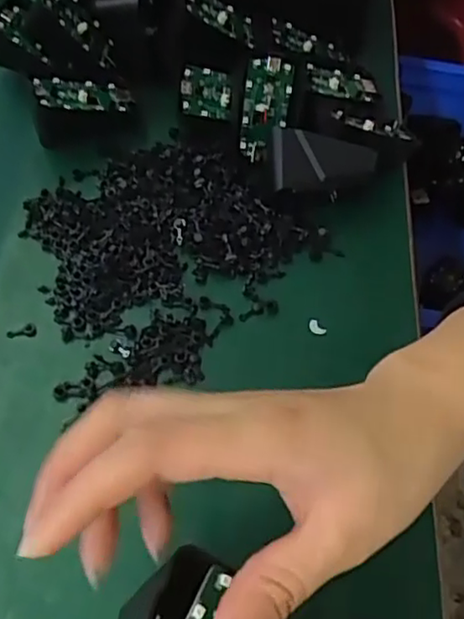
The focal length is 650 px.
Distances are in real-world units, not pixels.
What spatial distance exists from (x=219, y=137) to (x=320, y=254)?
0.348 ft

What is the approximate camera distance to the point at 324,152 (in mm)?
382

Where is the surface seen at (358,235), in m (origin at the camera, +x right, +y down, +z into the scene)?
(0.077, -0.045, 0.390)

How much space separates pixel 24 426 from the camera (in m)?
0.33

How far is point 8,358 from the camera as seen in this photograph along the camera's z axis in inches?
13.67

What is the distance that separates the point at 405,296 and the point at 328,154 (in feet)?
0.31

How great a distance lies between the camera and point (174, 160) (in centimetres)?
41.8

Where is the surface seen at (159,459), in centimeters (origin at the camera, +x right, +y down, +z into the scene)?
(-2.2, 4.5, 19.6)

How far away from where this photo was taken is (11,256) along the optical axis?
0.38 m

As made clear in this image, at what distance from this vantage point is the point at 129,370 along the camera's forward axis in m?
0.34

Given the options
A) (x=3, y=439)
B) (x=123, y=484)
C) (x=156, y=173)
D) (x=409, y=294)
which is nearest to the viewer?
(x=123, y=484)

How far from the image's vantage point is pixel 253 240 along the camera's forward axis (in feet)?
1.26

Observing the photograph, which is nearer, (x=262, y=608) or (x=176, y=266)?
(x=262, y=608)

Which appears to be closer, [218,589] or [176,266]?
[218,589]

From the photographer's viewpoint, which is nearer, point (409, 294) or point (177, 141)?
point (409, 294)

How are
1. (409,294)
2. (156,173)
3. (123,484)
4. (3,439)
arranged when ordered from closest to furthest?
(123,484) → (3,439) → (409,294) → (156,173)

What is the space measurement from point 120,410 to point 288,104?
0.27m

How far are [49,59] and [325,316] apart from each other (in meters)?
0.26

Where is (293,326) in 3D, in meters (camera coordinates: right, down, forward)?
(0.034, 0.009, 0.361)

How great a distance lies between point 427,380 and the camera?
0.24 meters

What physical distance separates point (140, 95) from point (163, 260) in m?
0.14

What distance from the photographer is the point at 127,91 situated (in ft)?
1.46
